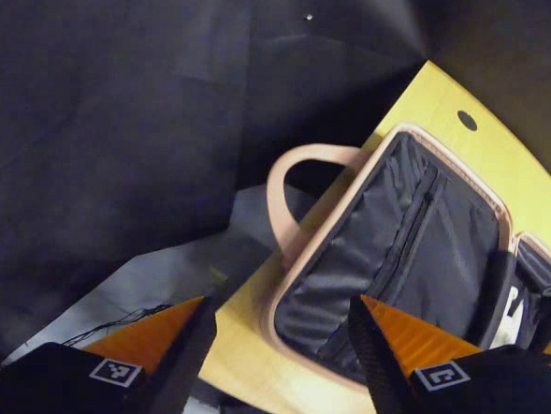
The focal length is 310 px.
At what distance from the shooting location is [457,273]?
0.31m

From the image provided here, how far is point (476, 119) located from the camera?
1.782ft

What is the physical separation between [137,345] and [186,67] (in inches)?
17.96

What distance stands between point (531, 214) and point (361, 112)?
51.4 centimetres

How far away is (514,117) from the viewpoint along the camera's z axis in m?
0.50

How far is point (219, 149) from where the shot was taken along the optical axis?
60.6 centimetres

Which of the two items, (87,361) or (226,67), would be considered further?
(226,67)

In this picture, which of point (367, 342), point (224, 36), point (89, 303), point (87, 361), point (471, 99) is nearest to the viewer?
point (87, 361)

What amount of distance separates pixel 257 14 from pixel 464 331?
2.060 ft

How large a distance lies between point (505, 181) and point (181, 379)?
656 millimetres

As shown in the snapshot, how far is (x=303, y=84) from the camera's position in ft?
1.99

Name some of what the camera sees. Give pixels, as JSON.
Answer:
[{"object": "beige handle", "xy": [278, 191]}, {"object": "suitcase", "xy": [343, 210]}]

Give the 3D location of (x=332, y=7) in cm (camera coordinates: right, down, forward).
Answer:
(10.2, -41.8, 44.2)

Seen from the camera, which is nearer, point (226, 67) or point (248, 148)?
point (226, 67)

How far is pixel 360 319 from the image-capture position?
129 millimetres

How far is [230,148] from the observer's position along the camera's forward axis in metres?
0.63

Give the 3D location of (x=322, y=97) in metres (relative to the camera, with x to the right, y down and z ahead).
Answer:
(0.107, -0.284, 0.655)

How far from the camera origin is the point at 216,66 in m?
0.46
